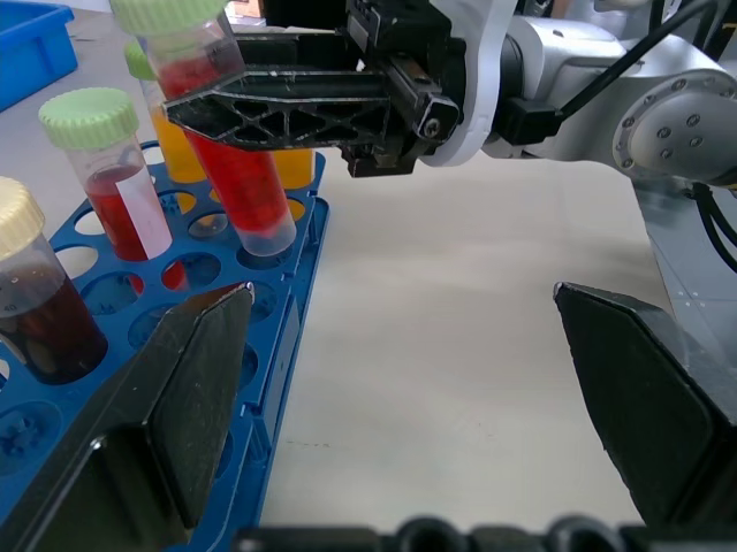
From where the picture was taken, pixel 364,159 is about 0.181 metres away.
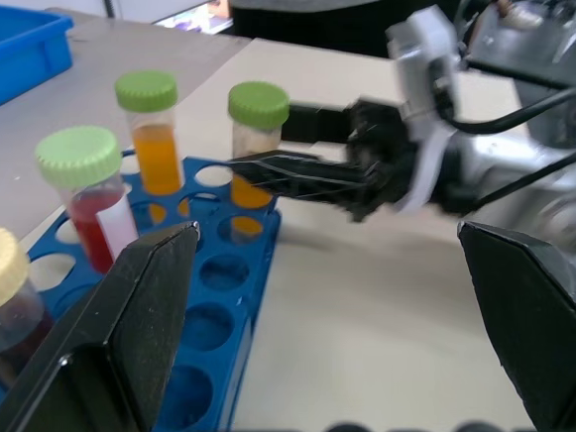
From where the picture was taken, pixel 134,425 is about 0.069 metres away.
